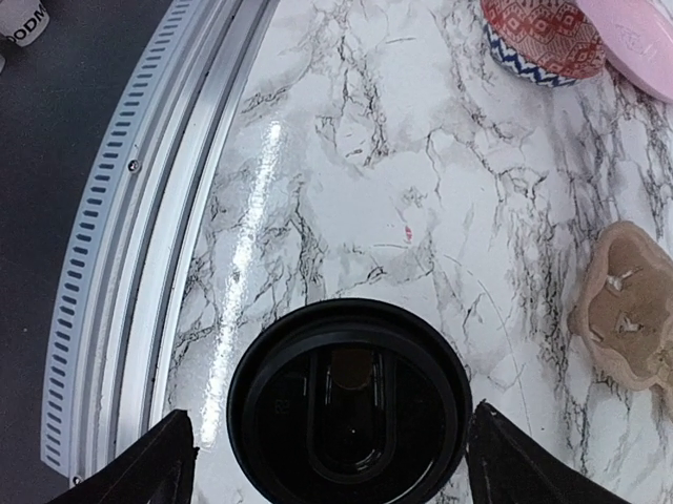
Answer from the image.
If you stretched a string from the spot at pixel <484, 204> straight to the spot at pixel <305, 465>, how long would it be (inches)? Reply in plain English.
Approximately 8.3 in.
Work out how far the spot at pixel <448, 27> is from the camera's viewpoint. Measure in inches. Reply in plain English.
It's 11.0 in away.
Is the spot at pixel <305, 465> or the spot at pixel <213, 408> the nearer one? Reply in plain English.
The spot at pixel <305, 465>.
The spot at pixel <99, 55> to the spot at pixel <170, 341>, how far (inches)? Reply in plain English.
Around 12.5 in.
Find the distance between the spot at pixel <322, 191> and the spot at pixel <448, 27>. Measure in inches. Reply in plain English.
About 8.0 in.
